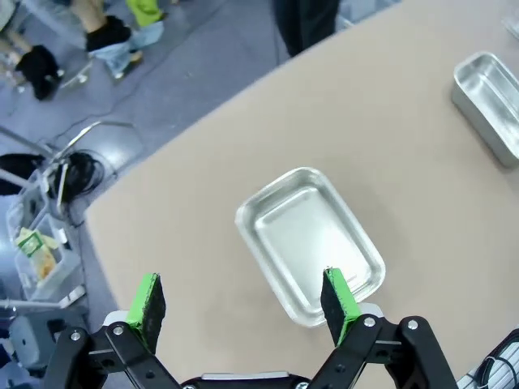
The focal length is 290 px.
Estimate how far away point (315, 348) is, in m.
0.371
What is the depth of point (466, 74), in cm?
37.7
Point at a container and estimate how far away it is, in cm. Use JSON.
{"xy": [300, 230], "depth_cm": 40.9}
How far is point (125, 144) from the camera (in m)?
1.657
